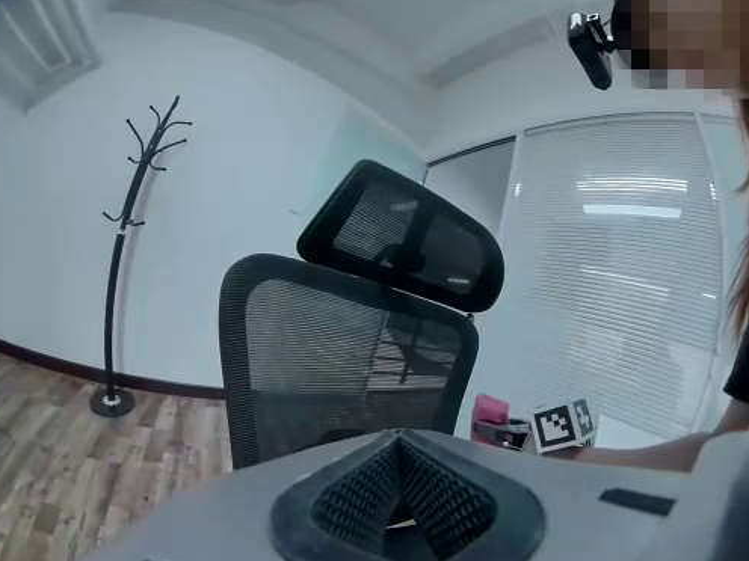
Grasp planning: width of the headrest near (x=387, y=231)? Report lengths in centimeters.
17.3 centimeters.
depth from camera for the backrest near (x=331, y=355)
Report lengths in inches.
14.7 inches.
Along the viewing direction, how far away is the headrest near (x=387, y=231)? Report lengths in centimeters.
33.9 centimeters.
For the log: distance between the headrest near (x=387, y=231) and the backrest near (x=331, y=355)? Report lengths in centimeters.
22.2 centimeters.
